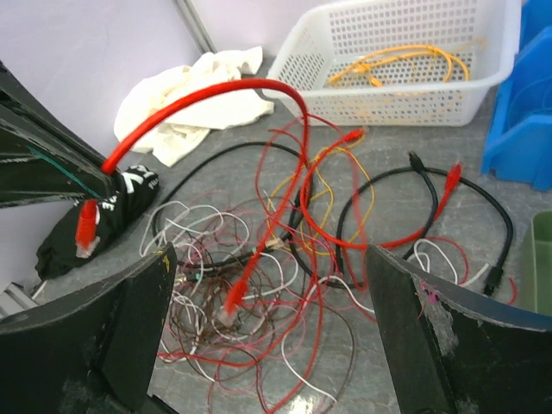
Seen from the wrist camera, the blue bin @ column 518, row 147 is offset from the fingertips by 27 centimetres right.
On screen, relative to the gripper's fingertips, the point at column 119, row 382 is lower.
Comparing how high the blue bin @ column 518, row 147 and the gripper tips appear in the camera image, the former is higher.
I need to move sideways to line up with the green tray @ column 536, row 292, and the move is 23 centimetres right.
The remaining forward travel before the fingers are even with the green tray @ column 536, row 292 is 5 centimetres.
